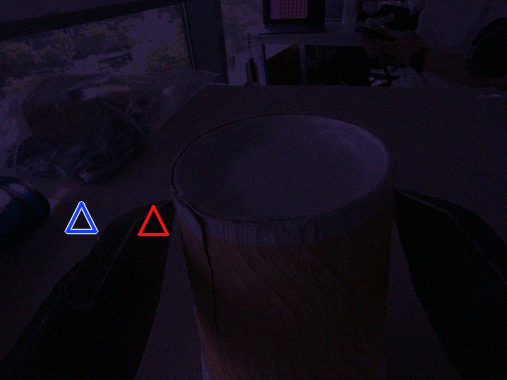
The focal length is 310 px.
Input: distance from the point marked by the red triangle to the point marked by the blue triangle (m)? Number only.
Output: 0.297
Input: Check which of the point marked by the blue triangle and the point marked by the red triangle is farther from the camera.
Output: point marked by the blue triangle
